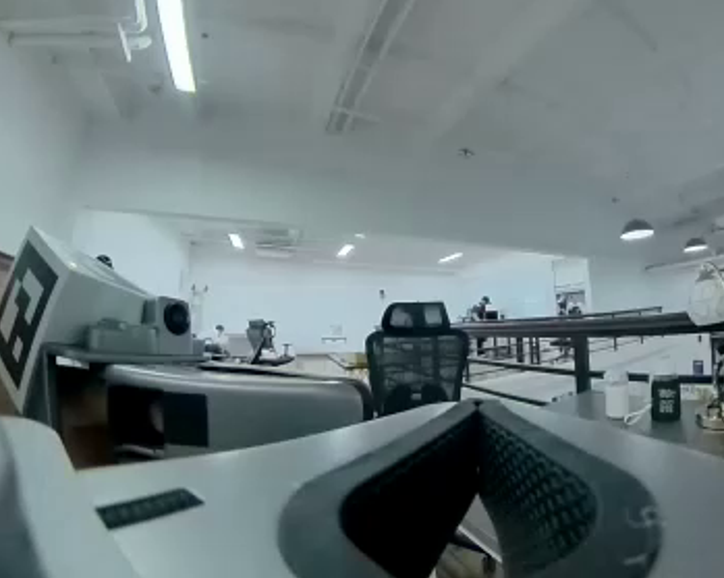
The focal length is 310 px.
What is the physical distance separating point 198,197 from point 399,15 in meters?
2.756

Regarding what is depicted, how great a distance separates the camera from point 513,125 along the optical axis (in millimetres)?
3089

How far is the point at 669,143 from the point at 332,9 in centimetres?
435.0

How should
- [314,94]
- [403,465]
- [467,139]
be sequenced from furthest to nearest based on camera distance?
[467,139] → [314,94] → [403,465]

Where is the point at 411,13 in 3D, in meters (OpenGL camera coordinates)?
(0.216, 2.179, -1.986)

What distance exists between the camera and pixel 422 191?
3.602 m

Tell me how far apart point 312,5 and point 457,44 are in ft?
4.129

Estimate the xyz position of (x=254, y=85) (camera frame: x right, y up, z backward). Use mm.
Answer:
(-1231, 1989, -2982)

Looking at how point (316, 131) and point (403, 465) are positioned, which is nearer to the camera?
point (403, 465)

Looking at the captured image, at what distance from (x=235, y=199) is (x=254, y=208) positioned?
0.761 feet

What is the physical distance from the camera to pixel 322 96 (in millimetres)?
3050

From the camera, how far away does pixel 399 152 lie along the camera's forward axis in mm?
3610

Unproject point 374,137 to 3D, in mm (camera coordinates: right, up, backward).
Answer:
(66, 1801, -3606)

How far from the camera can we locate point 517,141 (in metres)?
3.360

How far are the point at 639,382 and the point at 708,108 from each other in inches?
152.97

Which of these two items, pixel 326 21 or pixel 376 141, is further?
pixel 376 141

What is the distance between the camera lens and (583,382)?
1.049m

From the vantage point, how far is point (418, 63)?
250.6 cm

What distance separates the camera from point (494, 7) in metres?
1.754

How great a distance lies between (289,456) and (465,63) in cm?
327.5

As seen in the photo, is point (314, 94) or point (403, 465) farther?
point (314, 94)

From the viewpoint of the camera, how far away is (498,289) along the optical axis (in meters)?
4.661

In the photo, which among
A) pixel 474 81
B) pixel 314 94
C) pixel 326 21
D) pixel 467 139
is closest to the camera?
pixel 326 21
